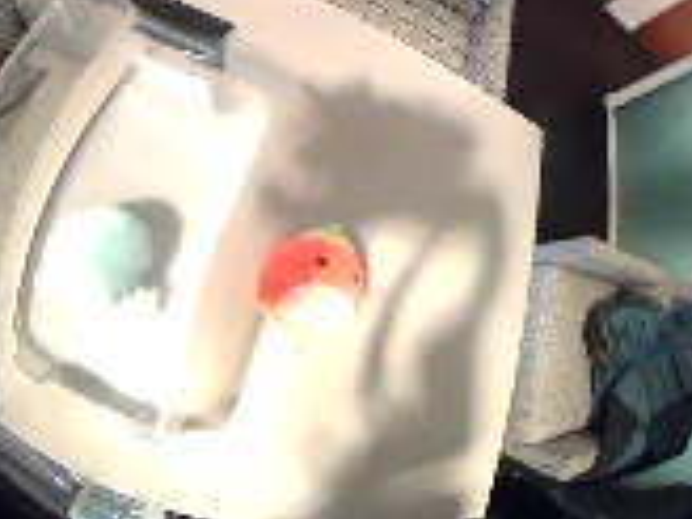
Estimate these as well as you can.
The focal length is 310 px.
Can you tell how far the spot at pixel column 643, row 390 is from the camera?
0.84 m
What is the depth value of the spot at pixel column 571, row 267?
0.97 m
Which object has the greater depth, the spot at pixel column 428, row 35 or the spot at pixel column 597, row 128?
the spot at pixel column 597, row 128
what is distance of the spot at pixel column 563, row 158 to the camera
1.70 m
